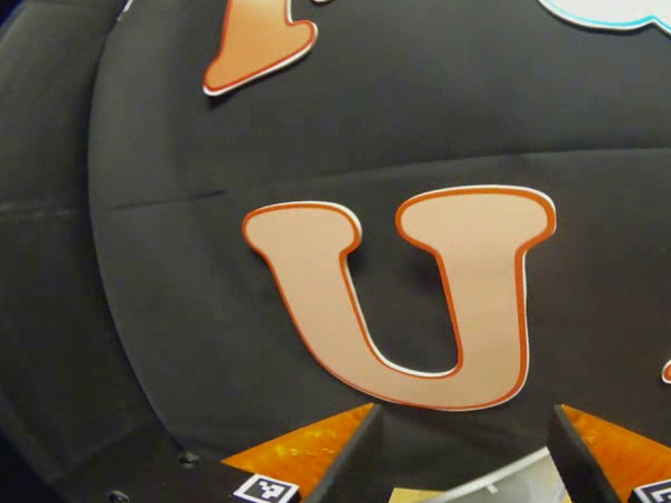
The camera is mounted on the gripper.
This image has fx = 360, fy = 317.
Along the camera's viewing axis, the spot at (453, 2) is 274 mm out.
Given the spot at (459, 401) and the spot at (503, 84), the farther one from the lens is the spot at (459, 401).
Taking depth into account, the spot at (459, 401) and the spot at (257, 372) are 275 mm apart.
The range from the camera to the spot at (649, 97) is 207 mm.
